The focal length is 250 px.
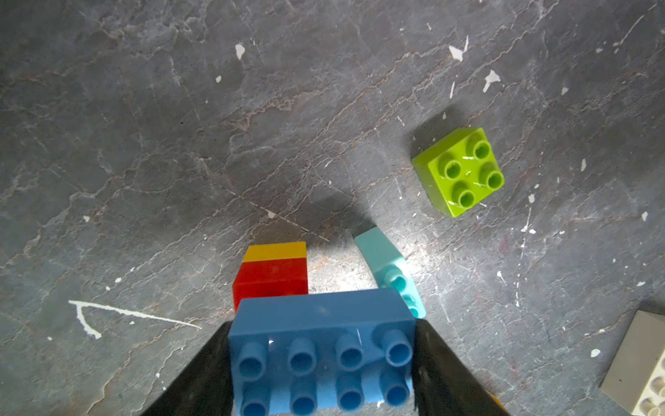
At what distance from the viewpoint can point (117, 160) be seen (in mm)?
120

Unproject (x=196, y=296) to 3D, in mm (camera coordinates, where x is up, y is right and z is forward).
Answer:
(-46, -77, 143)

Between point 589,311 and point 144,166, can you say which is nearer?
point 144,166

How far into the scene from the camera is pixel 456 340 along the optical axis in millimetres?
175

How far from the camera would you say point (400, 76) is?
0.425ft

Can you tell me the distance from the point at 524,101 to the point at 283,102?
0.133 metres

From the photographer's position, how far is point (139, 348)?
0.145 m

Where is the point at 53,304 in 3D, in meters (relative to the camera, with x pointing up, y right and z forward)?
(-0.048, -0.150, 0.133)

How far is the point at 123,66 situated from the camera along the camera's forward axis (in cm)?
11.1

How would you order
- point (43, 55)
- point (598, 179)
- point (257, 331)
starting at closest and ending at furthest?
1. point (257, 331)
2. point (43, 55)
3. point (598, 179)

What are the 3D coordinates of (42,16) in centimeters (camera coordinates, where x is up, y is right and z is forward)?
(7.8, -12.7, 10.2)

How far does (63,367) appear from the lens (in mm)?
142

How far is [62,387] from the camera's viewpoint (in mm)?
145

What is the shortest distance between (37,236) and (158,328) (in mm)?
74

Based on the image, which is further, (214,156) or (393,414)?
(393,414)

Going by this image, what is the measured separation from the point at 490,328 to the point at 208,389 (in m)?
0.179

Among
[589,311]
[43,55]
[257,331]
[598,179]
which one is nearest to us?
[257,331]

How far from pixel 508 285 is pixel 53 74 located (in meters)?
0.270

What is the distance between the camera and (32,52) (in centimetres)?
10.5

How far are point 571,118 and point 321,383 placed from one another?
7.36 inches

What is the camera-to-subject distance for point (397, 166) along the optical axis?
5.56 inches

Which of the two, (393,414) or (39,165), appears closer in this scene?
(39,165)

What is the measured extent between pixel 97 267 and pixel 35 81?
8.7cm
